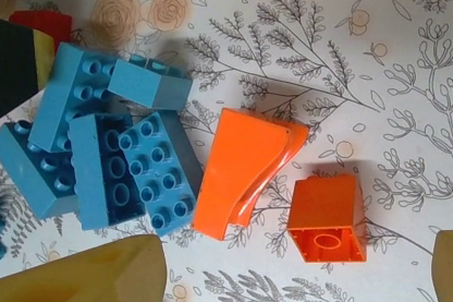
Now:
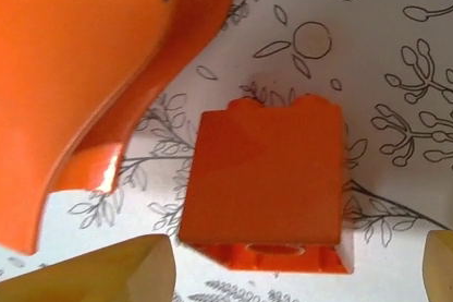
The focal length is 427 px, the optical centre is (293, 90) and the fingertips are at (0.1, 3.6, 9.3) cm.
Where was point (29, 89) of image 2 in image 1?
[231, 167]
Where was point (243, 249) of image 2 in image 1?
[313, 241]
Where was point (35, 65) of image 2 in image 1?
[235, 157]
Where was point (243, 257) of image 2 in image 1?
[312, 250]
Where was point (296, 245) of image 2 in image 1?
[338, 237]
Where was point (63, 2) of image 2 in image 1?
[248, 133]
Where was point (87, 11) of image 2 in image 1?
[257, 136]
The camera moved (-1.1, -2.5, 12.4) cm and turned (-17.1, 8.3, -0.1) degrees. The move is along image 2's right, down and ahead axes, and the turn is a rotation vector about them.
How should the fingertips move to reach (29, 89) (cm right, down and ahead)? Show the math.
Same point in image 1: (231, 167)
Lens distortion: small
With the camera's turn undone = (231, 167) rotated by (17.1, -8.3, 0.1) degrees = (166, 39)
Parallax in x = 166 - 29 = 137 px
Pixels from centre = 166 - 293 = -127 px
Depth = (focal length * move right - pixels from centre * move ahead) / parallax = (427 * (-1.1) - (-127) * 12.4) / 137 = (-469.7 - (-1574.8)) / 137 = 1105.1 / 137 = 8.1 cm
Right of the camera = (x - centre x) * depth / focal length = (29 - 293) * 8.1 / 427 = -5.0 cm
Down from the camera = (y - centre y) * depth / focal length = (89 - 90) * 8.1 / 427 = 0.0 cm
Offset = (right, down, depth) - fingertips = (-5.0, 0.0, 8.1) - (0.1, 3.6, 9.3) = (-5.1, -3.6, -1.2) cm
Would closing now pinch that exact spot? no
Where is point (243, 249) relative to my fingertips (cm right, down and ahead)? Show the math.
Same point in image 1: (313, 241)
Lens distortion: small
With the camera's turn undone = (313, 241) rotated by (17.1, -8.3, 0.1) degrees = (251, 108)
Parallax in y = 108 - 249 = -141 px
Pixels from centre = 108 - 90 = 18 px
Depth = (focal length * move down - pixels from centre * move ahead) / parallax = (427 * (-2.5) - 18 * 12.4) / (-141) = (-1067.5 - 223.2) / (-141) = -1290.7 / (-141) = 9.2 cm
Right of the camera = (x - centre x) * depth / focal length = (243 - 293) * 9.2 / 427 = -1.1 cm
Down from the camera = (y - centre y) * depth / focal length = (249 - 90) * 9.2 / 427 = 3.4 cm
Offset = (right, down, depth) - fingertips = (-1.1, 3.4, 9.2) - (0.1, 3.6, 9.3) = (-1.2, -0.2, -0.1) cm
Would closing now pinch that exact spot? yes
